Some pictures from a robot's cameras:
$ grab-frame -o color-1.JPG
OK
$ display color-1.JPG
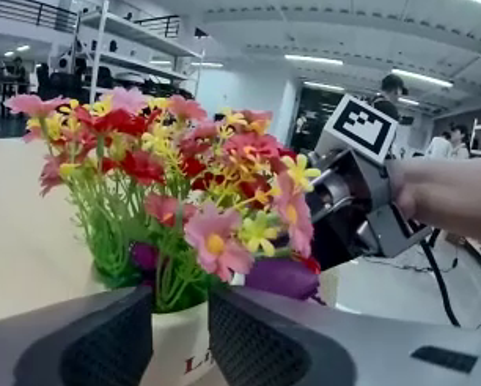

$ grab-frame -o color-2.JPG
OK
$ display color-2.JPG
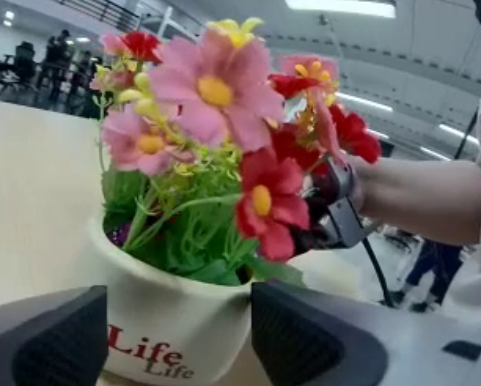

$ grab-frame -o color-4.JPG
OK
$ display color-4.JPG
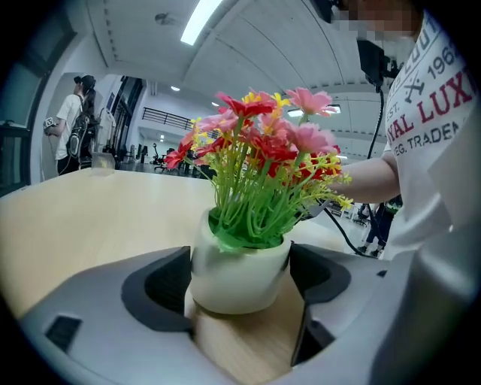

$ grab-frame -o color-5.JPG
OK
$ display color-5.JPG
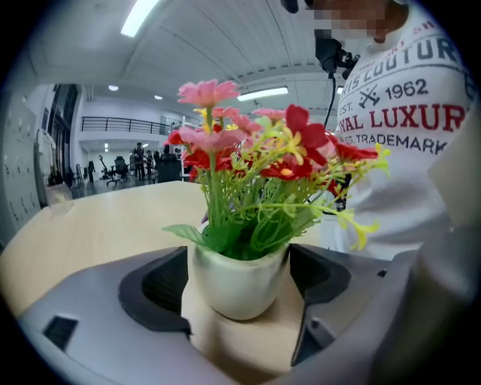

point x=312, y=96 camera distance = 220.2 centimeters
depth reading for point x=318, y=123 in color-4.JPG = 279.4 centimeters
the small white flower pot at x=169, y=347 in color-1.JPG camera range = 11.5 centimeters
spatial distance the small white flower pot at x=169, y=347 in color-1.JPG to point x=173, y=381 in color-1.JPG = 3.8 centimeters
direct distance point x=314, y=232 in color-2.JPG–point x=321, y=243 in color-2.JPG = 1.7 centimeters
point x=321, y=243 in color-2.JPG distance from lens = 24.3 centimeters
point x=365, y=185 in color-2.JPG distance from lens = 26.5 centimeters
